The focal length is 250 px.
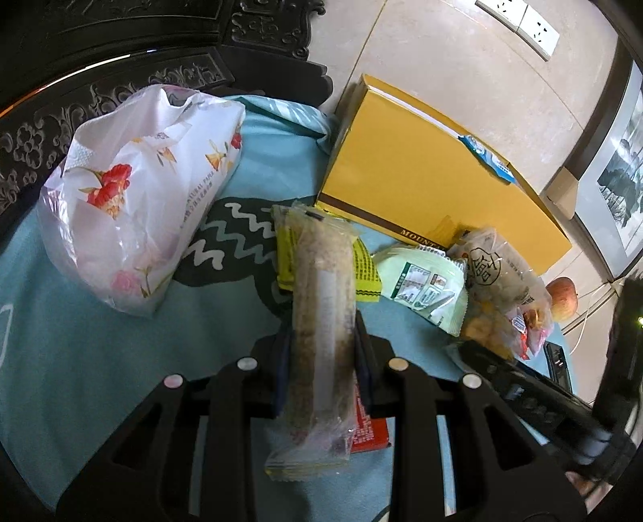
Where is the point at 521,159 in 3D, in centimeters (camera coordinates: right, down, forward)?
(40.0, -19.3, 34.3)

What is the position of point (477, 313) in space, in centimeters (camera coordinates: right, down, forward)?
(13.5, 5.0, 17.8)

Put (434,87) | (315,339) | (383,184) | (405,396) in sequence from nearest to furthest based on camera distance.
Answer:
(405,396) → (315,339) → (383,184) → (434,87)

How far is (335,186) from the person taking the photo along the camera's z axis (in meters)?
0.21

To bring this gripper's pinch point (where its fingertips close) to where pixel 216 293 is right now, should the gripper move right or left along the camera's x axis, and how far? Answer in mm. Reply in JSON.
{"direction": "left", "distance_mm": 65}

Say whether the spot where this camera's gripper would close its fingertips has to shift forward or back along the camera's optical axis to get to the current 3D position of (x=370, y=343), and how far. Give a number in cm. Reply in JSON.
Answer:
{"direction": "back", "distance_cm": 3.8}

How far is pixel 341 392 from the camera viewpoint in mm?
92

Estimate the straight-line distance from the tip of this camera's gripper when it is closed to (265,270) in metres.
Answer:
0.06

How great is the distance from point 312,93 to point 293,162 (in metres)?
0.13

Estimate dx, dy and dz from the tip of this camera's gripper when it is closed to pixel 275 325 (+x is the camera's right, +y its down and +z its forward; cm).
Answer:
(-2.7, 0.8, 1.4)

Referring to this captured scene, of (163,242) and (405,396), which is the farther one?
(163,242)

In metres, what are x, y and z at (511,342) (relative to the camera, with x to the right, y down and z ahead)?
(0.163, 0.074, 0.155)

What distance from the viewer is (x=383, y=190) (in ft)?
0.68

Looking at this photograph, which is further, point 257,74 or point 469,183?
point 257,74

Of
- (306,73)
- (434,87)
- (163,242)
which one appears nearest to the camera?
(163,242)

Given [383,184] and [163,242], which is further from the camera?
[383,184]

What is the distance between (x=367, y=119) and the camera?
0.16 metres

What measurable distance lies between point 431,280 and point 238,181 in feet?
0.63

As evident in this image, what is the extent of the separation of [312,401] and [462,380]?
0.191 feet

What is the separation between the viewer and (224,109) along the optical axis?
16.4cm

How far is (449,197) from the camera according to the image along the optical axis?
0.20m

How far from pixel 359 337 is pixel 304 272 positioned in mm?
37

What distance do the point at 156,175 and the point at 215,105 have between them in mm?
92

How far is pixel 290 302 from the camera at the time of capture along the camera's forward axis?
0.16 metres

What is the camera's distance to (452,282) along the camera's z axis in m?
0.18

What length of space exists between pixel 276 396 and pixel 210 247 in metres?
0.12

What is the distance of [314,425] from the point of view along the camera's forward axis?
84 millimetres
